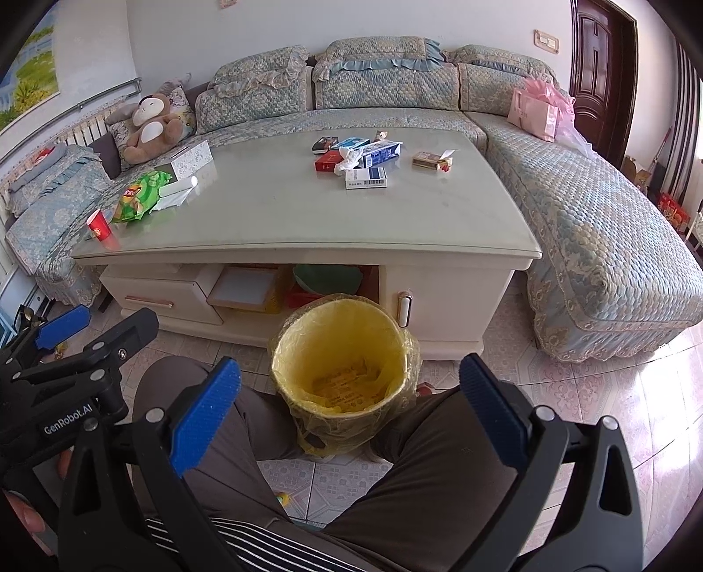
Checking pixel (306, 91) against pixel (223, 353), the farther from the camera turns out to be pixel (306, 91).
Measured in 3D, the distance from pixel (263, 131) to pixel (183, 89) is 4.7 ft.
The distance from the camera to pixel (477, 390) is 0.3 ft.
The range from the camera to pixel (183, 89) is 5.2 ft.
